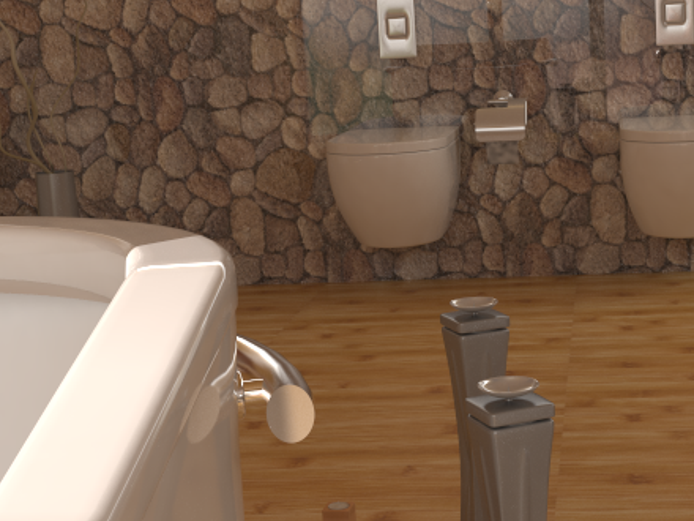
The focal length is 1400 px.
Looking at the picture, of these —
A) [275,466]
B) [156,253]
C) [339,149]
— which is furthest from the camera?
[339,149]

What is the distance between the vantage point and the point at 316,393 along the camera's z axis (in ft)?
11.0

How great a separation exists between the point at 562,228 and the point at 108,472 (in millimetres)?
3709

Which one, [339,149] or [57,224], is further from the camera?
[339,149]

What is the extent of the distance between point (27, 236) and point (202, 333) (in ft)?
1.44

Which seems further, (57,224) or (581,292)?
(581,292)

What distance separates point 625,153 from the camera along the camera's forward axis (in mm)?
4024

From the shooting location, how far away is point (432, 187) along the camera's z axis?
4.13 meters

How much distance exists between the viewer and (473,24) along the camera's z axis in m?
4.43

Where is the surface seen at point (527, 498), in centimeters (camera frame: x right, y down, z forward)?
(20, 26, 153)

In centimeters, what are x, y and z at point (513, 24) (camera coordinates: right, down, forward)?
(53, -75, 441)

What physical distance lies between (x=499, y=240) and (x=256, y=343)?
10.6ft

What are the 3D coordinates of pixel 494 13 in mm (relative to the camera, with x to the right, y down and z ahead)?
(469, -785, 4414)

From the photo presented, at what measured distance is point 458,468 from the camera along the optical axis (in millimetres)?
2736

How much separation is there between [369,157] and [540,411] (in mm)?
2592

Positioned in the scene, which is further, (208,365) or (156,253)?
(156,253)

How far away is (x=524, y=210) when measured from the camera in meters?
4.51

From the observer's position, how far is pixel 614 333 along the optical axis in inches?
147

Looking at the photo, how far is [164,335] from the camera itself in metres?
1.05

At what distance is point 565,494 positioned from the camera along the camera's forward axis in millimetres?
2542

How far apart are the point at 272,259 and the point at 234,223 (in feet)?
0.57

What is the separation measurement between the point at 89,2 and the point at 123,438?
3.90 m

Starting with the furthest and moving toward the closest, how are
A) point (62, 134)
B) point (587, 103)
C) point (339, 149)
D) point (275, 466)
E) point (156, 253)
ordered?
1. point (62, 134)
2. point (587, 103)
3. point (339, 149)
4. point (275, 466)
5. point (156, 253)
